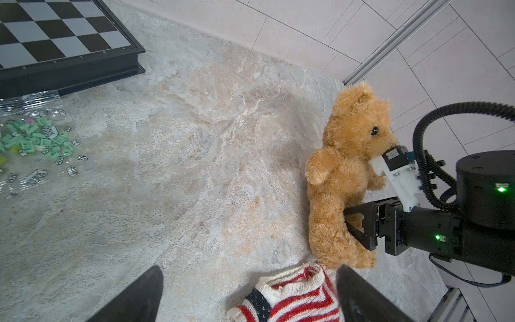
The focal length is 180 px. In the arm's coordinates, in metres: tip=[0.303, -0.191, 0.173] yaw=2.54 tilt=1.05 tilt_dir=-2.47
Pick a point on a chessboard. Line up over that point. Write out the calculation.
Chessboard: at (54, 34)
Going straight down, the gripper lands at: (184, 278)
Error right in the image ≈ -0.206 m
Error up in the image ≈ 0.250 m
Image right, in the arm's axes = (cos(yaw), sin(yaw)) = (cos(2.54), sin(2.54)) = (-0.824, 0.566)
Image up, in the arm's axes = (-sin(yaw), cos(yaw)) = (-0.566, -0.824)
Move = error right * image right + error up * image up = -0.206 * (-0.824, 0.566) + 0.250 * (-0.566, -0.824) = (0.028, -0.323) m
Target = tip + move = (0.303, -0.191) + (0.028, -0.323) = (0.331, -0.514) m
Distance to move = sqrt(0.028^2 + (-0.323)^2) = 0.324 m
Lined up before the move (within 0.02 m)? 0.324 >= 0.02, so no
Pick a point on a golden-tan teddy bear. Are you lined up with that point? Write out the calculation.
Golden-tan teddy bear: at (358, 138)
Going straight down, the gripper lands at: (184, 278)
Error right in the image ≈ 0.220 m
Error up in the image ≈ 0.185 m
Image right, in the arm's axes = (cos(yaw), sin(yaw)) = (cos(2.54), sin(2.54)) = (-0.824, 0.566)
Image up, in the arm's axes = (-sin(yaw), cos(yaw)) = (-0.566, -0.824)
Move = error right * image right + error up * image up = 0.220 * (-0.824, 0.566) + 0.185 * (-0.566, -0.824) = (-0.286, -0.028) m
Target = tip + move = (0.303, -0.191) + (-0.286, -0.028) = (0.017, -0.219) m
Distance to move = sqrt((-0.286)^2 + (-0.028)^2) = 0.287 m
Lined up (within 0.02 m)? 0.287 >= 0.02, so no
